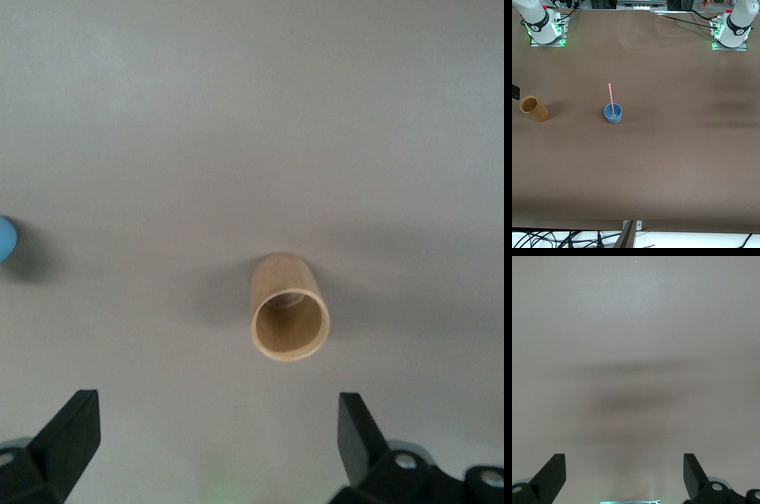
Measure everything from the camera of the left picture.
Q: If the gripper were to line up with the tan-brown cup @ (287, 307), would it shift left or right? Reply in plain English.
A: The tan-brown cup @ (287, 307) is positioned to the gripper's right.
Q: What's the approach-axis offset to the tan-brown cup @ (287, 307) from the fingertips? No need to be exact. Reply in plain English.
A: The axial distance from the jaws to the tan-brown cup @ (287, 307) is 37 cm.
